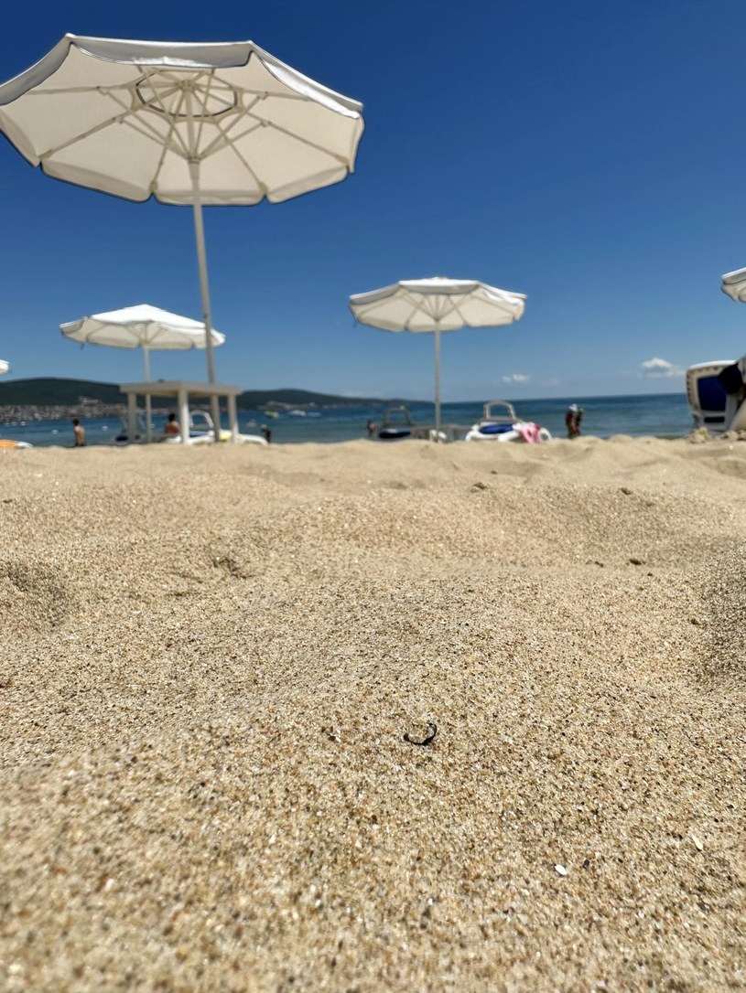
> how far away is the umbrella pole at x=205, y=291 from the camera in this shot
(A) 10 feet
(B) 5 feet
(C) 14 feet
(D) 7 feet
C
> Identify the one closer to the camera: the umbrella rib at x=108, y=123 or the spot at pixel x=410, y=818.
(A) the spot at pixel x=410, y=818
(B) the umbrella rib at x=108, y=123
A
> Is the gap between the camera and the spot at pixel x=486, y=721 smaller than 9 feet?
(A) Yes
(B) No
A
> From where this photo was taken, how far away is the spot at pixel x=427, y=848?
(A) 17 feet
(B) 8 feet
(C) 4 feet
C
